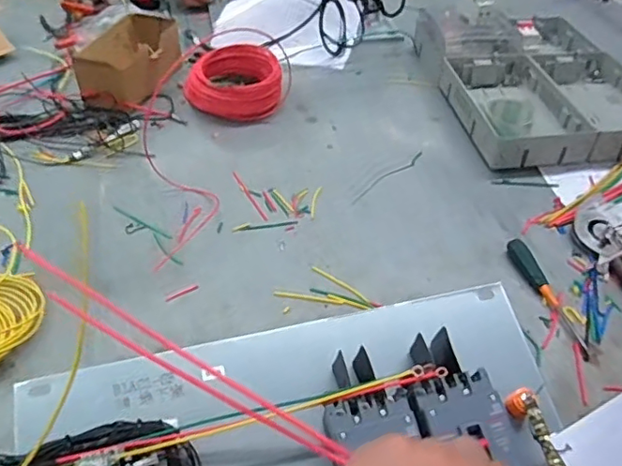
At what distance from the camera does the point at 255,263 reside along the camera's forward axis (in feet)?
2.505

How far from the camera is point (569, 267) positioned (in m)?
0.746

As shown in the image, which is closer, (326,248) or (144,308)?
(144,308)

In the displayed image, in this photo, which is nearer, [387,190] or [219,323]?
[219,323]

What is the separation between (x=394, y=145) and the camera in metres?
0.966

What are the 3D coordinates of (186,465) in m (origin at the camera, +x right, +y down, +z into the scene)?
(-0.112, 0.211, 0.496)

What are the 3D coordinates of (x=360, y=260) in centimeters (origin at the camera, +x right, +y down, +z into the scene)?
(7.1, 3.9, 76.5)

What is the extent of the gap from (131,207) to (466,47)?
750mm

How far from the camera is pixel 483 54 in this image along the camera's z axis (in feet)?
3.749

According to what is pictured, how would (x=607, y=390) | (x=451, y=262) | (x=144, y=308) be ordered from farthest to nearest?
1. (x=451, y=262)
2. (x=144, y=308)
3. (x=607, y=390)

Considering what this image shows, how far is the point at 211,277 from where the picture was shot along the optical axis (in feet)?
2.442

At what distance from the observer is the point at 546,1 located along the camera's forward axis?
146.1 centimetres

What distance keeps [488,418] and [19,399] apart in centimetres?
44.3

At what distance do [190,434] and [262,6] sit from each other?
0.949 meters

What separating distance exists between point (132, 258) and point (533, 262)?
0.543m

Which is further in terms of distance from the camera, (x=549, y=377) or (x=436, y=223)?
(x=436, y=223)

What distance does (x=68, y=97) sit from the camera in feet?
3.528

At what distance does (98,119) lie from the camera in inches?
38.95

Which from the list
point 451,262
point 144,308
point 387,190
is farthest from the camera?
point 387,190

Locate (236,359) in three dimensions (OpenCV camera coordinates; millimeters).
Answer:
(-75, 132, 569)

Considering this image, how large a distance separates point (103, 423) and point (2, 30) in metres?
1.017

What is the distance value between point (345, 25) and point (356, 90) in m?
0.220

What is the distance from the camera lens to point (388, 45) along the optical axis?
1.250 meters
